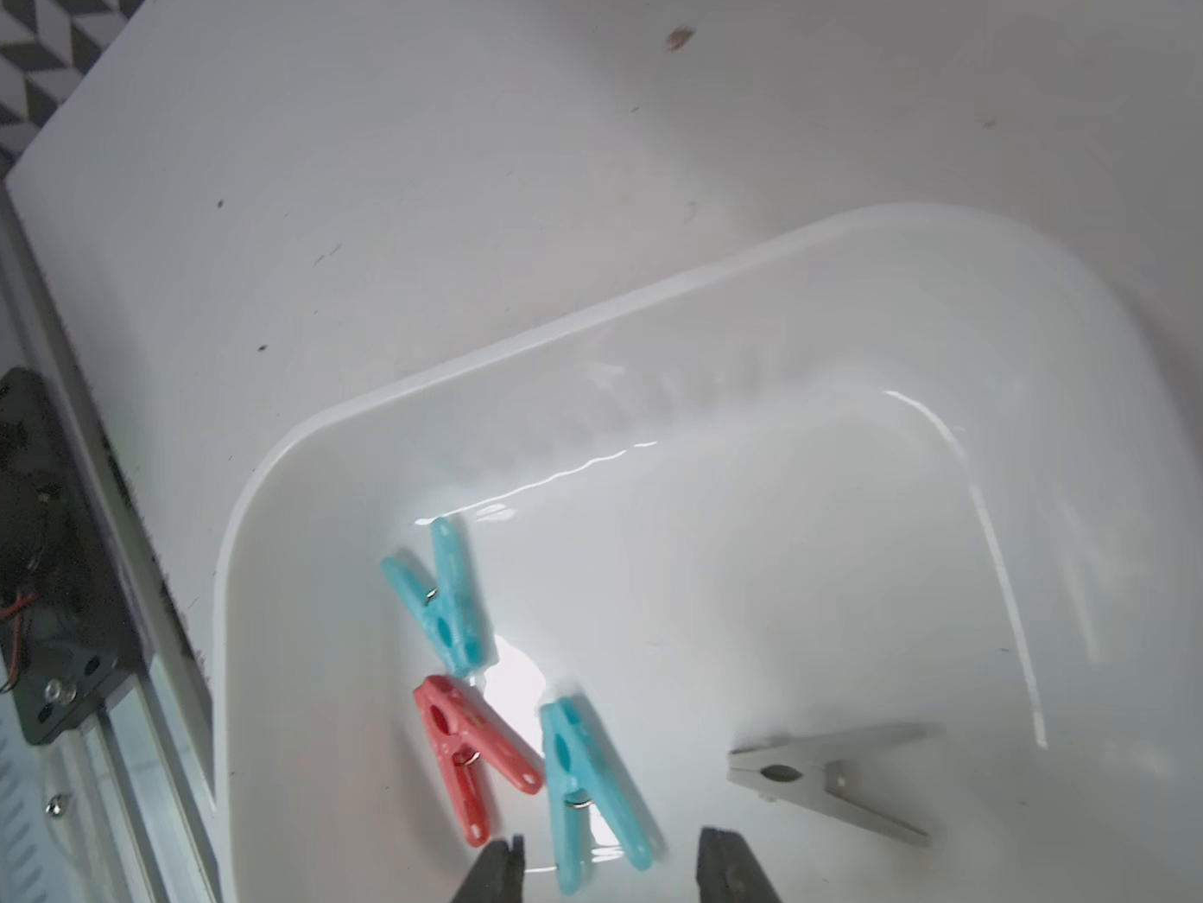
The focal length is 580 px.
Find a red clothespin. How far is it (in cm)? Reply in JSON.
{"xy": [465, 738], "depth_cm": 20.3}
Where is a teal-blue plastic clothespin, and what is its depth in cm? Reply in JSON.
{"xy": [442, 605], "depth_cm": 21.5}
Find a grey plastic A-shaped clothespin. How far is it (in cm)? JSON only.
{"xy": [800, 771], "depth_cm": 17.6}
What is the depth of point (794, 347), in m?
0.176
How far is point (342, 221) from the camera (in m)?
0.278
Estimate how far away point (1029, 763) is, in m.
0.159
